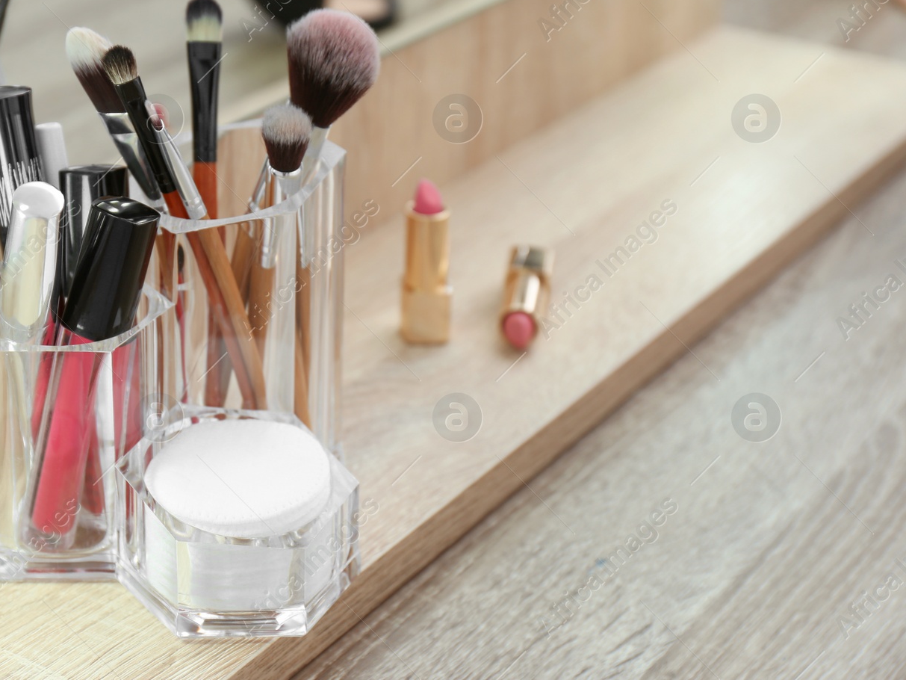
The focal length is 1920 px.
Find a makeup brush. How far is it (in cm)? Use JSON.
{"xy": [190, 208], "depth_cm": 60.1}
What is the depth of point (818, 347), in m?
0.788
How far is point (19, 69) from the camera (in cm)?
69.0
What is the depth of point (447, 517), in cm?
66.8
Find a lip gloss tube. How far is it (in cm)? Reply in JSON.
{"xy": [78, 368], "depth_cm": 58.6}
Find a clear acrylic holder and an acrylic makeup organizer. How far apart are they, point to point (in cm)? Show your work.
Clear acrylic holder: at (267, 294), depth ≈ 62.5 cm
Acrylic makeup organizer: at (238, 458), depth ≈ 60.5 cm
Gap across the image ≈ 5.2 cm
Depth gap = 62.5 − 60.5 = 2.0 cm
Total distance = √(gap across the image² + depth gap²) = √(5.2² + 2.0²) = 5.6 cm
